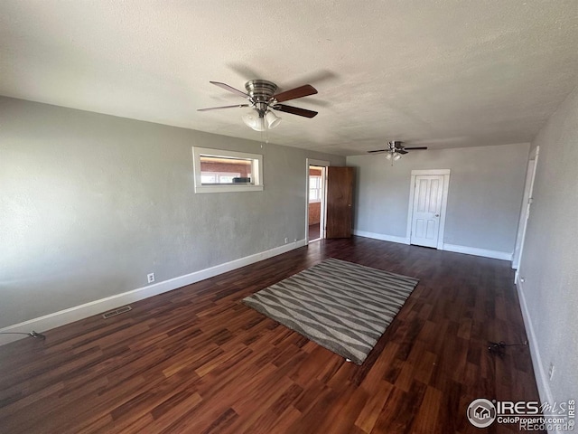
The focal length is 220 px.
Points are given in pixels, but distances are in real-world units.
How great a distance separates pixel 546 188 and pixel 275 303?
3.39 metres

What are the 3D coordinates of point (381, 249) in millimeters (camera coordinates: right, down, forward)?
(2311, 800, 5594)

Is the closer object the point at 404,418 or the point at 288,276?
the point at 404,418

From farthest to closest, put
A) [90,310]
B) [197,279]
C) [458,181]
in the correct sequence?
[458,181], [197,279], [90,310]

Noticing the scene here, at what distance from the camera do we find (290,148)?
5039mm

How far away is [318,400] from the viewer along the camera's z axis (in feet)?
5.59

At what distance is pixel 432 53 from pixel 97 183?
11.4ft

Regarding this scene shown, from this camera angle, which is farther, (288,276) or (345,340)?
(288,276)

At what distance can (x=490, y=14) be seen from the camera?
1.05 metres

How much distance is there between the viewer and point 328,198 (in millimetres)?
6422

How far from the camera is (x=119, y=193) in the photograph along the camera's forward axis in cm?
284

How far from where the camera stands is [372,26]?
1.15 meters

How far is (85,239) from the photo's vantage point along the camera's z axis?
104 inches

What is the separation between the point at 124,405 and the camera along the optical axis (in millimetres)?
1662

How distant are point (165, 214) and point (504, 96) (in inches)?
160

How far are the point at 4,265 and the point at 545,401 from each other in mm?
4747

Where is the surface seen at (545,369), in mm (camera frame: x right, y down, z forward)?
(1955, 1158, 1705)

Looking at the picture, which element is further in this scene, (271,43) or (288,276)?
(288,276)

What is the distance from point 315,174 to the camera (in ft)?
28.8

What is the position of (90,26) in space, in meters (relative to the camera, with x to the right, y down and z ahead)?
(-1.02, -0.98, 1.15)

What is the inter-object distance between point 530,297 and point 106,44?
444 centimetres

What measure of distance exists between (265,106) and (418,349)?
2709 mm

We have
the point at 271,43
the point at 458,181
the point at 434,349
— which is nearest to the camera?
the point at 271,43
